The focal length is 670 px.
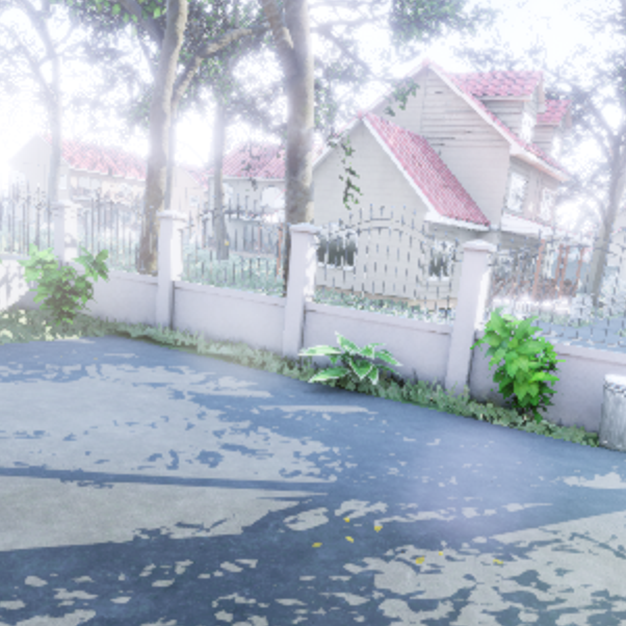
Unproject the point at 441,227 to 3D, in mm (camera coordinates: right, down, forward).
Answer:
(4729, -2943, 24666)

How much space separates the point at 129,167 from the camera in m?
80.5

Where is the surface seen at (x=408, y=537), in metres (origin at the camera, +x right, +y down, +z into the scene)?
(0.82, 1.94, 5.46)

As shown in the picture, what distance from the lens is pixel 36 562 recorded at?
455 centimetres

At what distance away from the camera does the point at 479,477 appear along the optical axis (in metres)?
7.18

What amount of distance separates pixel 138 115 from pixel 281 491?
17.1 meters

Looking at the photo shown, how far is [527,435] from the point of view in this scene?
29.9 feet

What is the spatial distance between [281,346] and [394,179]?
43.4 feet

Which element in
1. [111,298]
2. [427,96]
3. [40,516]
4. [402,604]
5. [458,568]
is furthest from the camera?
[427,96]

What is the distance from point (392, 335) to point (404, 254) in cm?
1313

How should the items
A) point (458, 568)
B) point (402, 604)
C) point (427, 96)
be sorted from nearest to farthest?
point (402, 604) < point (458, 568) < point (427, 96)

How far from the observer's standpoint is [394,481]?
6809 millimetres

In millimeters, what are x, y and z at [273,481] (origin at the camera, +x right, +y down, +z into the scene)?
(-389, 1708, 6510)

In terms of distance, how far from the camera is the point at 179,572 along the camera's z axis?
4564mm

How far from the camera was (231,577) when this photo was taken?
4563 millimetres

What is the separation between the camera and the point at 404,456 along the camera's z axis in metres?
7.69

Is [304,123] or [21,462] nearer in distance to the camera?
[21,462]

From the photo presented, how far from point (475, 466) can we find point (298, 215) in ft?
23.9

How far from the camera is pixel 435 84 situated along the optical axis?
28.7 m

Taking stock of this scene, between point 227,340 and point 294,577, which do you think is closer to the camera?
point 294,577

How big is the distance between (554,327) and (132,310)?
49.9ft

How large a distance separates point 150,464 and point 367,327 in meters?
5.81

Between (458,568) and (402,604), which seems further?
(458,568)
